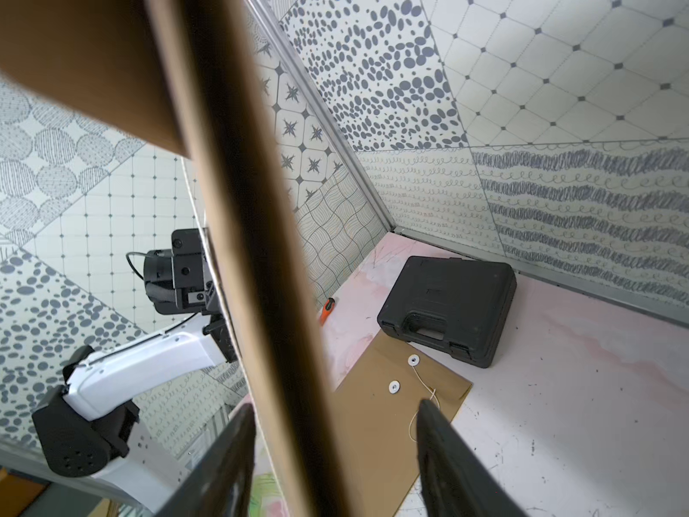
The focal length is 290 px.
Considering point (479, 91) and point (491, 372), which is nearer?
point (479, 91)

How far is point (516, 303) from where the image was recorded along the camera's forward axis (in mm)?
576

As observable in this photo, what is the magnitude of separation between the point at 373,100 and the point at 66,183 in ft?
2.103

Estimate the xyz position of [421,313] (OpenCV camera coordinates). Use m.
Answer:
(0.155, 0.103, 0.598)

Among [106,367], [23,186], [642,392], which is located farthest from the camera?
[23,186]

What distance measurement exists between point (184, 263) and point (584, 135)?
19.12 inches

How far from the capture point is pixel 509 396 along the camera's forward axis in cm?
48.4

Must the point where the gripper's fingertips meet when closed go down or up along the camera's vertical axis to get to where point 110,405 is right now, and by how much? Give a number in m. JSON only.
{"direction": "down", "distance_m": 0.117}

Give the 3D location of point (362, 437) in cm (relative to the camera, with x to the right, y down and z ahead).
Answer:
(3.4, 32.2, 56.6)

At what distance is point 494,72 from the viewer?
400 mm

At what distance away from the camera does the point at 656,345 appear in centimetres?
42.9

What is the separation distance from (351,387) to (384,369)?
0.085 metres

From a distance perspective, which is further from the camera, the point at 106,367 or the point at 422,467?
the point at 106,367

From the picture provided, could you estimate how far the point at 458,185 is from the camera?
611 millimetres

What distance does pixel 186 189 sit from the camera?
0.658m

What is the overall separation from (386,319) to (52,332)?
717mm

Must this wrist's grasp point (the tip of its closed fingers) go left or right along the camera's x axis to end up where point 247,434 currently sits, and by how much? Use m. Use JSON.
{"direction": "left", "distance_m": 0.025}

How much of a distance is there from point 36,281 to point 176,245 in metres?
0.577

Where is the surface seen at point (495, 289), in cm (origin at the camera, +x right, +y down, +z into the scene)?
(27.4, 5.2, 54.3)

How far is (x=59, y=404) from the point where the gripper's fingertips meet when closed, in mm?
404

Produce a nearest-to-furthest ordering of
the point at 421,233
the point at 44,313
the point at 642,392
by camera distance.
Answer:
the point at 642,392, the point at 44,313, the point at 421,233

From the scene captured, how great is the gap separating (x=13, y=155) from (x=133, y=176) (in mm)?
182

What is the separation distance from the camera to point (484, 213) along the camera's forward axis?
2.027ft

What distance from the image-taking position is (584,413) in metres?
0.424

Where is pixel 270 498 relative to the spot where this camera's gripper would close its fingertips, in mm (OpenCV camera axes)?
(-147, 403, 491)

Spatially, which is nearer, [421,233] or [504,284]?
[504,284]

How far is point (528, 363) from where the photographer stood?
1.641ft
